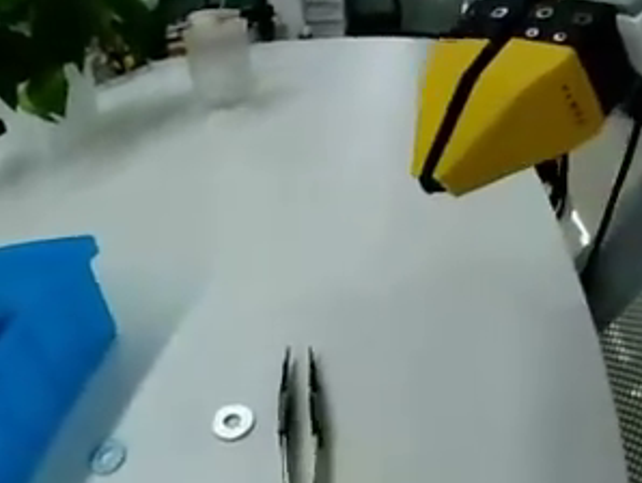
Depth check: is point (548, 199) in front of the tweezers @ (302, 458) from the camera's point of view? No
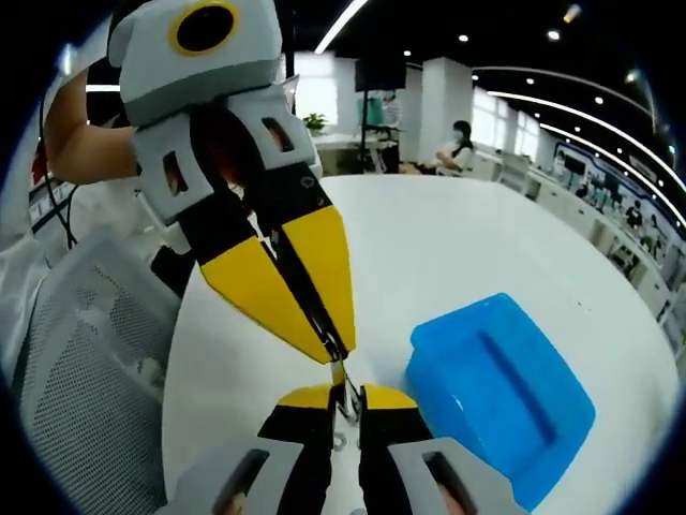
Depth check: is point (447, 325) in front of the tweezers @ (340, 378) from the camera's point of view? No
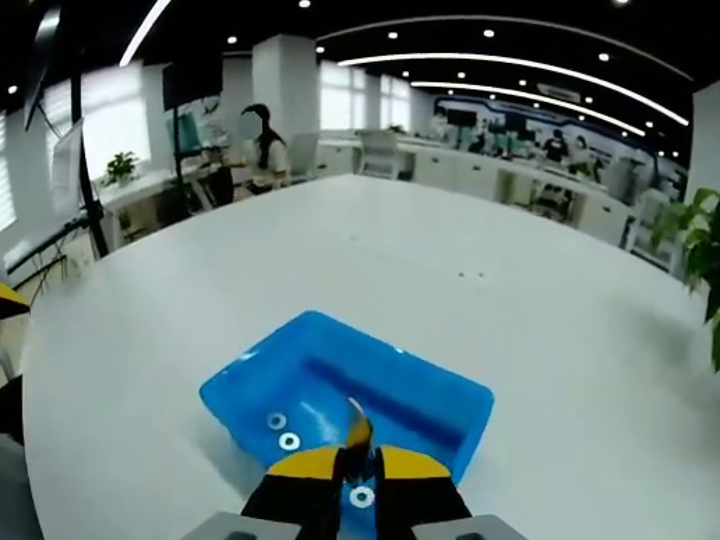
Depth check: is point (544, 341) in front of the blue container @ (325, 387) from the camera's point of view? No
